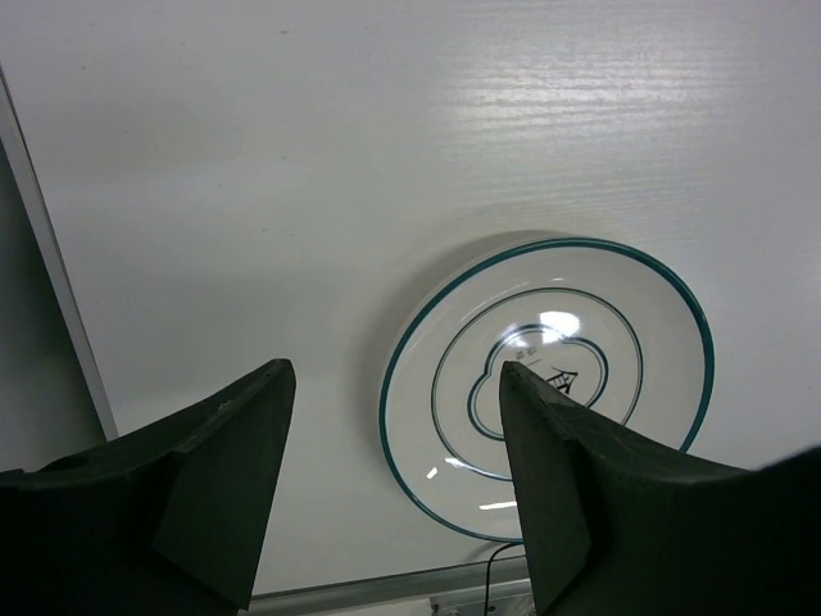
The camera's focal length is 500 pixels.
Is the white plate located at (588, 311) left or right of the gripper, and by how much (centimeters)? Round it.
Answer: right 10
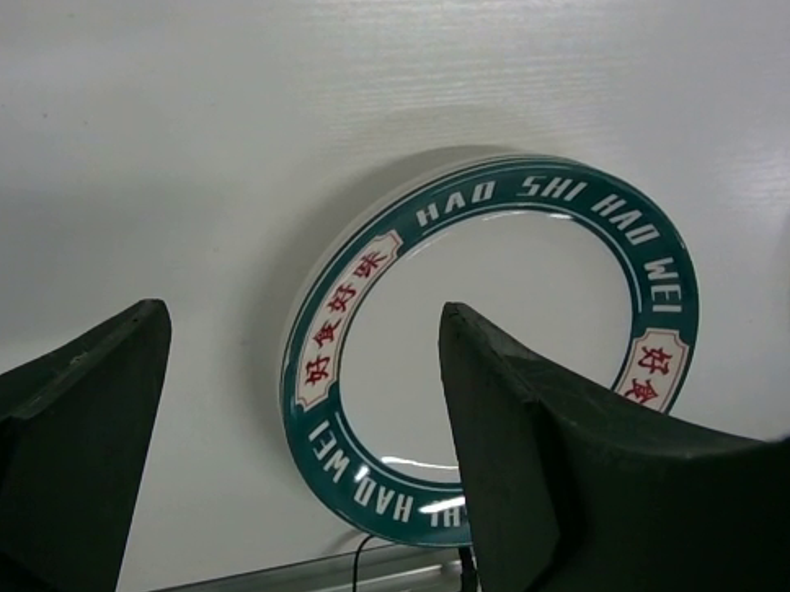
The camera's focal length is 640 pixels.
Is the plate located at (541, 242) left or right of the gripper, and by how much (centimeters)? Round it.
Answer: right 10
